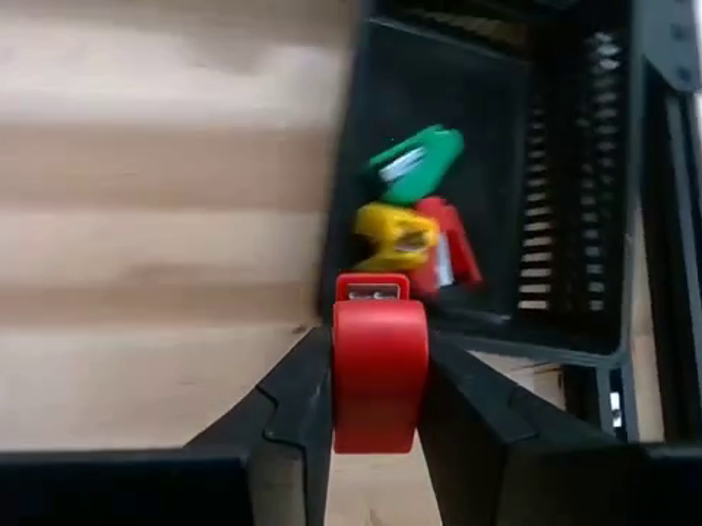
If the camera had to face the black basket at <497, 190> squarely, which way would it rotate, left or right?
Options: left | right
right
A vertical line starts at the photo's centre and slides sideways. To cross the black basket at <497, 190> before reaching a side edge, which way should it slide, left or right?
Options: left | right
right
